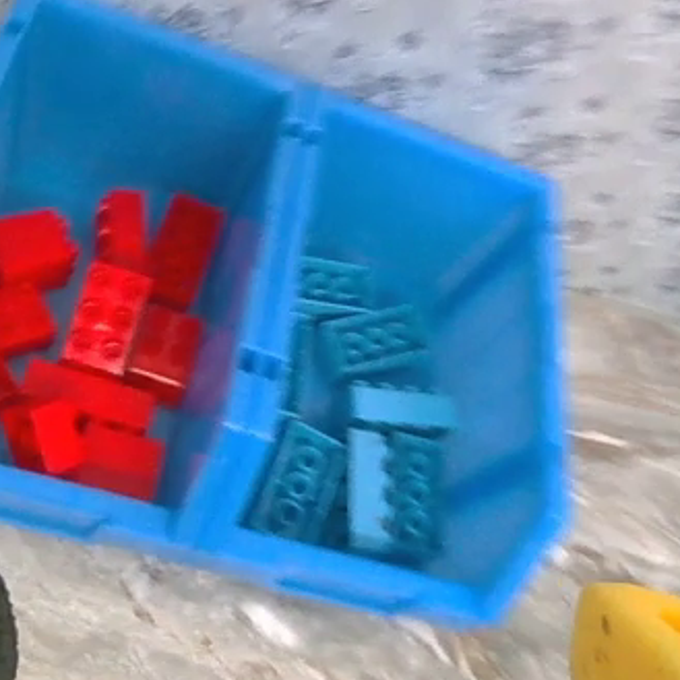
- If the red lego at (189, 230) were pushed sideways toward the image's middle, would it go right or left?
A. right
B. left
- A.
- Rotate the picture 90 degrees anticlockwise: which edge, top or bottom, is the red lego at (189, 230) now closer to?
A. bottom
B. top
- A.
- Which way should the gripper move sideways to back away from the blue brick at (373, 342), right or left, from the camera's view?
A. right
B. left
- B.
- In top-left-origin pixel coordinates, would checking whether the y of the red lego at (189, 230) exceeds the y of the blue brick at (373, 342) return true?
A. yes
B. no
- B.
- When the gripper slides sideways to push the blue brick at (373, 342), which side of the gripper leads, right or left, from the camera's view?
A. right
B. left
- A.
